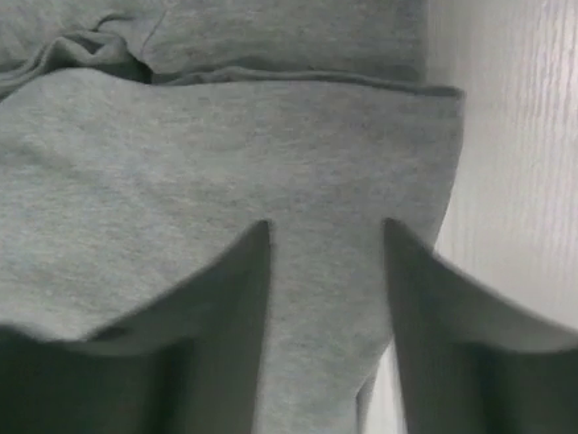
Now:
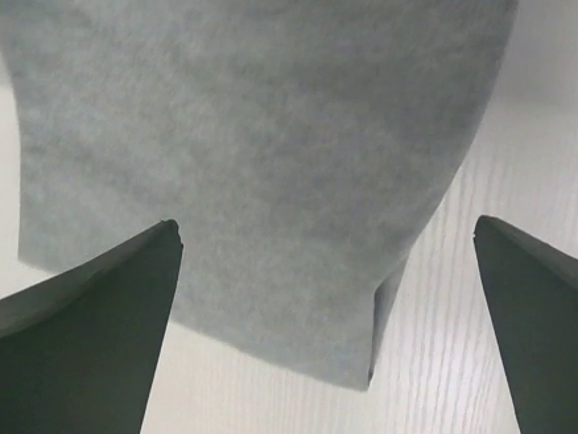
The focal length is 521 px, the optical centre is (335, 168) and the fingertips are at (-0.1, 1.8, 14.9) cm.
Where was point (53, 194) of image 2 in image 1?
[11, 317]
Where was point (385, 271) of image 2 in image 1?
[363, 377]
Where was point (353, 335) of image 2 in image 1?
out of view
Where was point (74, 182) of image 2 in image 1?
[34, 306]
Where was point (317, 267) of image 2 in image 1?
[298, 375]
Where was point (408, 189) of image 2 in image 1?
[378, 301]
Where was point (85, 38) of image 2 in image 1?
[35, 174]
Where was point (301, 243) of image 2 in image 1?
[280, 354]
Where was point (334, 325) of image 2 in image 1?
[319, 428]
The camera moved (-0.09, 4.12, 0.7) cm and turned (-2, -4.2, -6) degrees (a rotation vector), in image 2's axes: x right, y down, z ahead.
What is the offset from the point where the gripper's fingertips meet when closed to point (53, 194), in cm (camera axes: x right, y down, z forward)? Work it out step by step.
In image 1: (11, 317)
Lens distortion: small
Corrected for the turn = (11, 317) rotated by (2, 4.2, 6) degrees = (52, 261)
Parallax in y = 261 - 194 = 67 px
Pixels from centre = 261 - 168 = 93 px
Depth = (focal length * move down - pixels from centre * move ahead) / parallax = (521 * 4.12 - 93 * 0.7) / 67 = (2146.52 - 65.1) / 67 = 2081.42 / 67 = 31.1 cm
Right of the camera ≈ -17.1 cm
Down from the camera ≈ 1.6 cm
From the fingertips = (right, down, depth) - fingertips = (-17.1, 1.6, 31.1) - (-0.1, 1.8, 14.9) = (-17.0, -0.2, 16.2) cm
Between the fingers? no
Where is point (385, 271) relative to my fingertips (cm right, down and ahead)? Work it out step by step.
In image 1: (363, 377)
Lens distortion: small
Corrected for the turn = (363, 377) rotated by (2, 4.2, 6) degrees = (380, 361)
Parallax in y = 361 - 271 = 90 px
Pixels from centre = 361 - 168 = 193 px
Depth = (focal length * move down - pixels from centre * move ahead) / parallax = (521 * 4.12 - 193 * 0.7) / 90 = (2146.52 - 135.1) / 90 = 2011.42 / 90 = 22.3 cm
Right of the camera = (x - centre x) * depth / focal length = (385 - 335) * 22.3 / 521 = 2.1 cm
Down from the camera = (y - centre y) * depth / focal length = (271 - 168) * 22.3 / 521 = 4.4 cm
From the fingertips = (right, down, depth) - fingertips = (2.1, 4.4, 22.3) - (-0.1, 1.8, 14.9) = (2.2, 2.6, 7.4) cm
Between the fingers? no
